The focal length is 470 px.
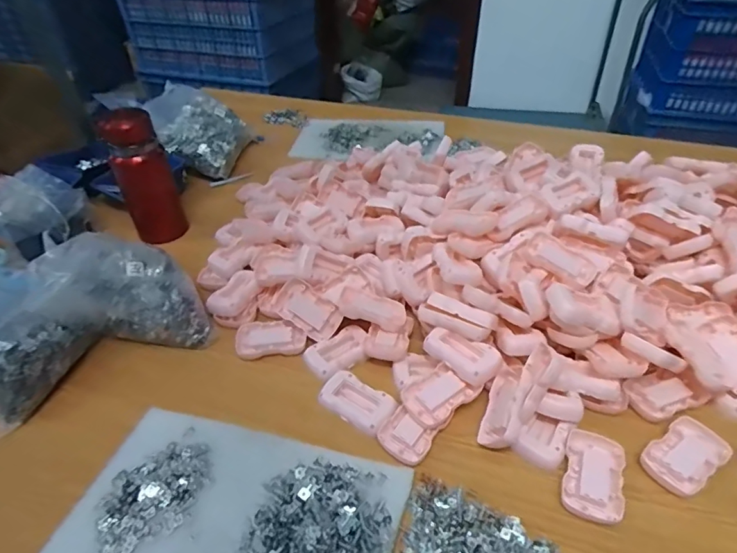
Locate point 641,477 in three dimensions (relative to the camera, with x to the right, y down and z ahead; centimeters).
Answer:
(28.1, 20.7, 48.8)

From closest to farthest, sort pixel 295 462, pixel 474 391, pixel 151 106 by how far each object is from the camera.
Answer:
pixel 295 462, pixel 474 391, pixel 151 106

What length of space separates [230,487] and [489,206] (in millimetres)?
490

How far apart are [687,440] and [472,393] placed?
0.748 ft

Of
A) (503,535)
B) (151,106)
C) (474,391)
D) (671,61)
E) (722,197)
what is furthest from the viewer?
(671,61)

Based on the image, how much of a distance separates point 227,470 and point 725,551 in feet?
1.586

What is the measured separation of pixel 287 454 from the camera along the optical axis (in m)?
0.495

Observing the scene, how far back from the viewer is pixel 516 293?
23.06 inches

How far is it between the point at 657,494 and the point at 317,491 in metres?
0.339

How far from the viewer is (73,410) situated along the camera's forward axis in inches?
21.89

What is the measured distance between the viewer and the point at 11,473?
49.9cm

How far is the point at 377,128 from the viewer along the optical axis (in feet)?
4.004

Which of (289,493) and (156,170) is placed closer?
(289,493)

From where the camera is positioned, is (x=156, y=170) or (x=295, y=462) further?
(x=156, y=170)

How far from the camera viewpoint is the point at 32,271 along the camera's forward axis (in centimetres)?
59.9

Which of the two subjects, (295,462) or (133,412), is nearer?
(295,462)

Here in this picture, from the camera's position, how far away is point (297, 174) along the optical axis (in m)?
0.955

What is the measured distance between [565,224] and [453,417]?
30.2cm

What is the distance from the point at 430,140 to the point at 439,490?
85.2 cm

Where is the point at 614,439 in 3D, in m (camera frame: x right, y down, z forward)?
(0.267, 0.177, 0.513)

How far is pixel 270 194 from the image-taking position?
0.940m

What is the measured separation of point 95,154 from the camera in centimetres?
110.9

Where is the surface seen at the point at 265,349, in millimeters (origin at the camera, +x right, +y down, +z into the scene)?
(-136, 96, 624)
